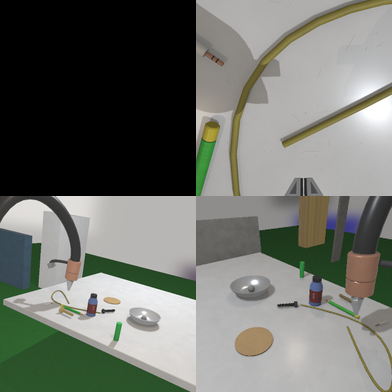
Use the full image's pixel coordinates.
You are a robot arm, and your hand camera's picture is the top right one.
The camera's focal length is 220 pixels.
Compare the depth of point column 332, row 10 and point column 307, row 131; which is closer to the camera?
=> point column 332, row 10
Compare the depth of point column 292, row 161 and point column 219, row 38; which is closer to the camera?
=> point column 219, row 38
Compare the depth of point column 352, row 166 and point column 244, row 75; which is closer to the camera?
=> point column 244, row 75
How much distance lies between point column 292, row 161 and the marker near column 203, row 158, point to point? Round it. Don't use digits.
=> eight centimetres
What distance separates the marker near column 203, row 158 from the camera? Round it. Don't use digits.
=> eighteen centimetres
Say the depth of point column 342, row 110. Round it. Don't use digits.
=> eighteen centimetres
